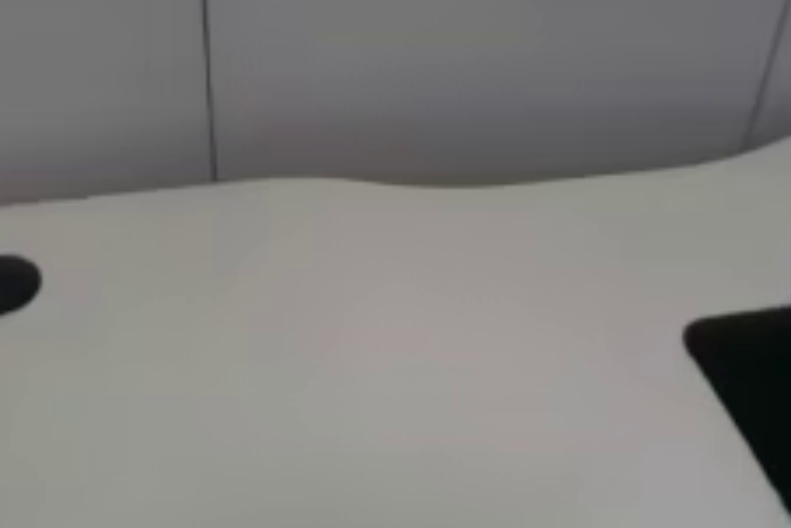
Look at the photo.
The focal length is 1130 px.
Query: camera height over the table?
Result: 45.4 centimetres
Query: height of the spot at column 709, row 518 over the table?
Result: 0.0 centimetres
